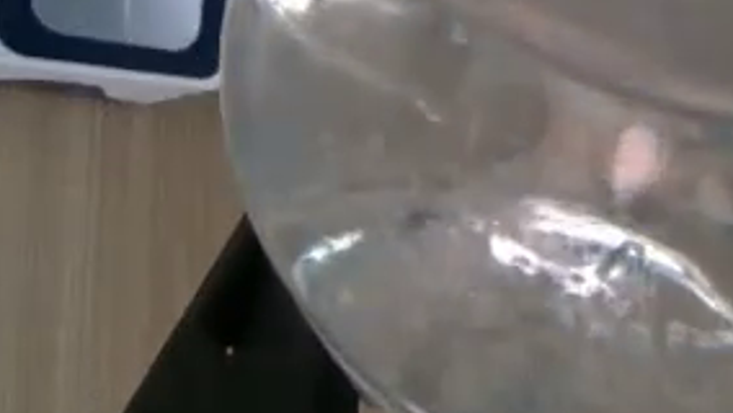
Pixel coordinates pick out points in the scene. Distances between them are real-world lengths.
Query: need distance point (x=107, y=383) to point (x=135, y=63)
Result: roughly 15.2 cm
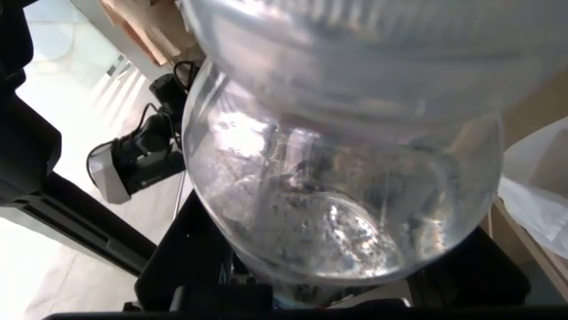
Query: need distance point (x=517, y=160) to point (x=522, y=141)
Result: roughly 3.2 cm
